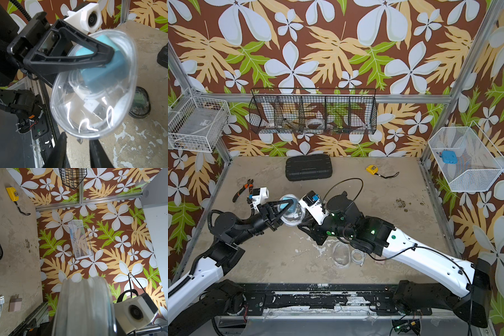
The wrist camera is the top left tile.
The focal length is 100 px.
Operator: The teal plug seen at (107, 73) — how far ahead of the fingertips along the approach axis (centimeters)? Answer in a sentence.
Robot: Along where the gripper points, the separation between its tips and the teal plug seen at (107, 73) is 1.4 cm.
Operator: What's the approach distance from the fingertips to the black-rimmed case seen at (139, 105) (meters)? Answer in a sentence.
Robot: Moving straight along its axis, the tool tip reaches the level of the black-rimmed case seen at (139, 105) after 0.199 m.
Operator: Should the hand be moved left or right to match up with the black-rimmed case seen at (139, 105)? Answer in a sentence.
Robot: To center on the black-rimmed case seen at (139, 105), the arm must translate right.
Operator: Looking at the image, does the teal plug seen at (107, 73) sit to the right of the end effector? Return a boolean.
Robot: True
